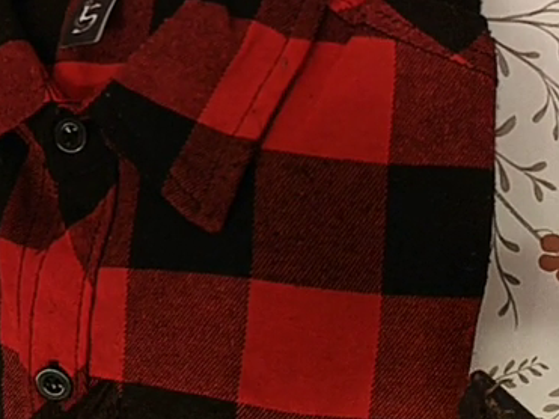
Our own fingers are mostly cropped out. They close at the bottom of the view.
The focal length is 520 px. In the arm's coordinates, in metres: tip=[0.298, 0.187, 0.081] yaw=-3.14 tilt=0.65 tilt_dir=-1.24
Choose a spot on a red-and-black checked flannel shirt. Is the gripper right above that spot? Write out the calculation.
Red-and-black checked flannel shirt: at (219, 208)
Where the gripper would land: (327, 354)
Offset right in the picture ~ -0.030 m
Offset up in the picture ~ 0.042 m
Picture right, in the arm's axes = (cos(yaw), sin(yaw)) = (cos(-3.14), sin(-3.14)) = (-1.000, -0.002)
Picture up, in the arm's axes = (-sin(yaw), cos(yaw)) = (0.002, -1.000)
Move = offset right * picture right + offset up * picture up = -0.030 * (-1.000, -0.002) + 0.042 * (0.002, -1.000) = (0.030, -0.042) m
Target = tip + move = (0.298, 0.187) + (0.030, -0.042) = (0.328, 0.145) m
Distance to move = sqrt(0.030**2 + (-0.042)**2) = 0.052 m
Lined up (within 0.02 m)? 0.052 >= 0.02, so no
